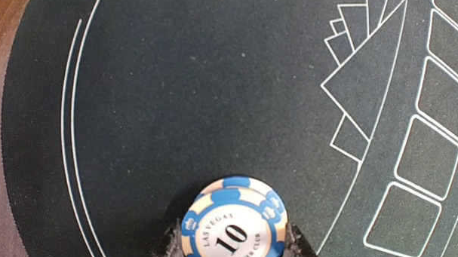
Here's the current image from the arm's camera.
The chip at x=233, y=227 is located 1.3 centimeters from the end effector's fingertips.
